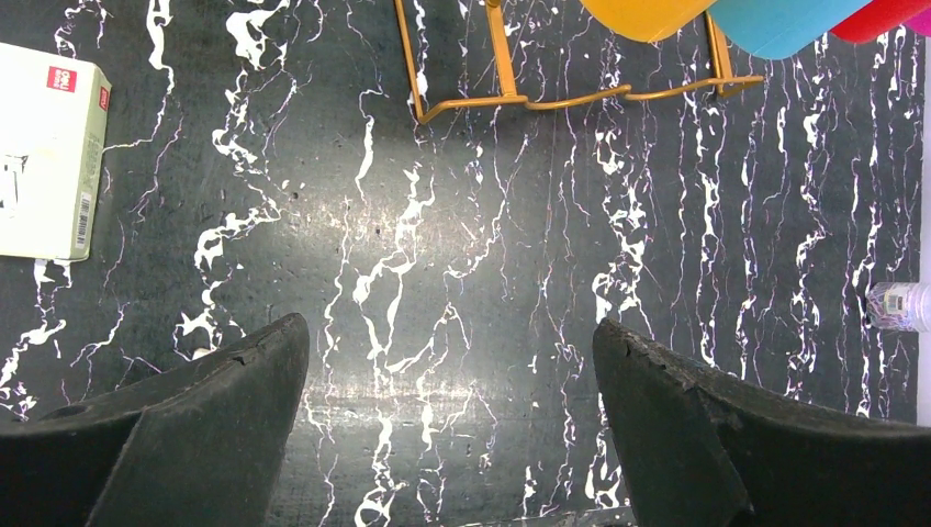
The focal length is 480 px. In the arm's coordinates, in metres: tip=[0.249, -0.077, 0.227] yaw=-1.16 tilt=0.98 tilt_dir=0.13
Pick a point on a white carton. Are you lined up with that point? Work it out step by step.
White carton: at (53, 87)
Where the gripper would land if it went straight down: (340, 303)
Gap right in the picture ~ -0.162 m
Gap up in the picture ~ 0.120 m
Picture right, in the arm's axes = (cos(yaw), sin(yaw)) = (cos(-1.16), sin(-1.16)) = (0.399, -0.917)
Picture up, in the arm's axes = (-sin(yaw), cos(yaw)) = (0.917, 0.399)
Move = gap right * picture right + gap up * picture up = -0.162 * (0.399, -0.917) + 0.120 * (0.917, 0.399) = (0.045, 0.196) m
Goal = tip + move = (0.249, -0.077) + (0.045, 0.196) = (0.294, 0.119) m
Length of the move = sqrt(0.045**2 + 0.196**2) = 0.201 m
Lined up (within 0.02 m)? 0.201 >= 0.02, so no
